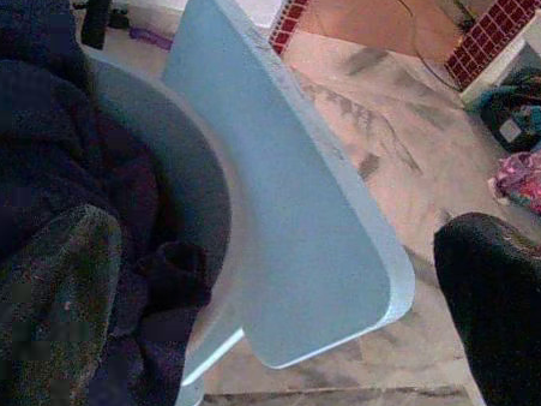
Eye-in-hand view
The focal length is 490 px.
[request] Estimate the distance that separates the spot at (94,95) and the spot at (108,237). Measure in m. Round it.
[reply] 0.42 metres
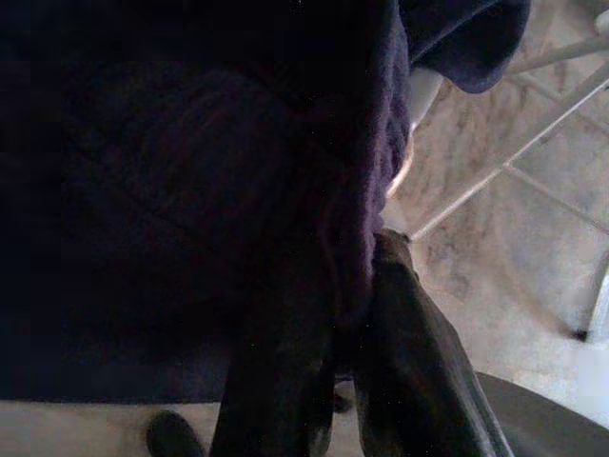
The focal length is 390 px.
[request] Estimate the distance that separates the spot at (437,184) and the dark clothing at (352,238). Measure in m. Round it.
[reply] 0.86 metres
